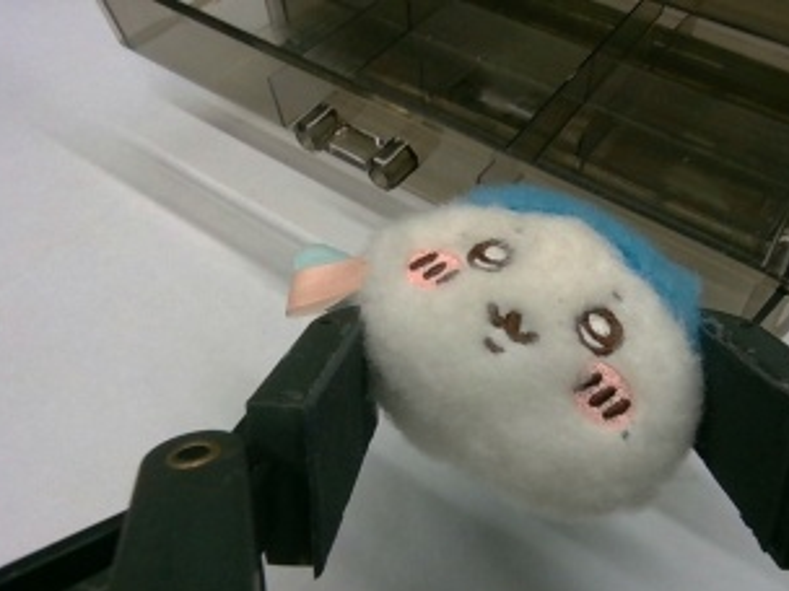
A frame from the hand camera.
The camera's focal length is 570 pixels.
Edge to edge, the small plush toy located at <530, 307> spans 5.4 centimeters.
